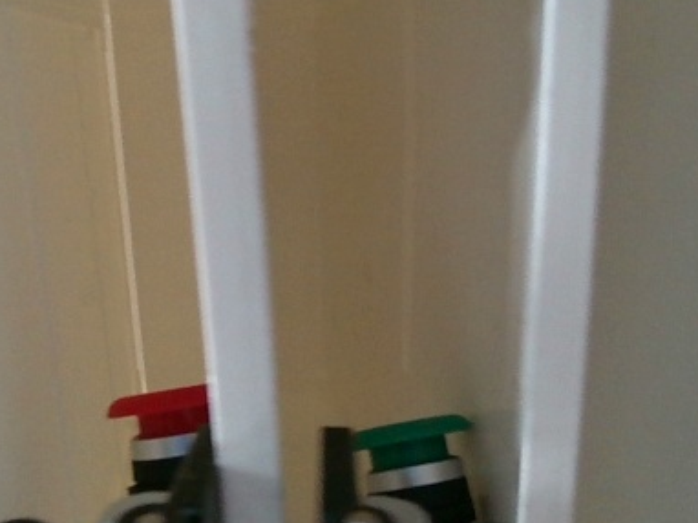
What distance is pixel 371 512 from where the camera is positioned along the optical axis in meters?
0.125

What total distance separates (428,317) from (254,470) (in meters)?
0.111

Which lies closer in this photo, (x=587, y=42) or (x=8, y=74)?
(x=587, y=42)

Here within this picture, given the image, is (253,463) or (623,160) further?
(623,160)

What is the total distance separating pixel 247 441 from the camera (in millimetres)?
135

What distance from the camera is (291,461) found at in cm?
18.0

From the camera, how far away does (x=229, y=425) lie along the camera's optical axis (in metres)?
0.134

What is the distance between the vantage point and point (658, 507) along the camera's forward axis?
0.228 m

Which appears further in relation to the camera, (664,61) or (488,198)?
(664,61)

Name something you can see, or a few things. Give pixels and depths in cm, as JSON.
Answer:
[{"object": "green-capped button", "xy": [412, 454], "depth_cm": 20.1}, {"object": "drawer", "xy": [242, 311], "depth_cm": 12.7}]

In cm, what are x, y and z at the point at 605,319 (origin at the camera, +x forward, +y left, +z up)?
(24.2, -8.6, -1.9)

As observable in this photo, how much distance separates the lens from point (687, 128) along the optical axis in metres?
0.193

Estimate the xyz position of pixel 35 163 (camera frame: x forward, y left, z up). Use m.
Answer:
(0.208, 0.095, 0.030)

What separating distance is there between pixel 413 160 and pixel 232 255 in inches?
4.69

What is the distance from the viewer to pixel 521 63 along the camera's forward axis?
14.1cm

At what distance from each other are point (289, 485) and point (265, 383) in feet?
0.167

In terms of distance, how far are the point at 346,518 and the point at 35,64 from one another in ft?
0.554

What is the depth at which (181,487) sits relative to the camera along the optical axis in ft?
0.441
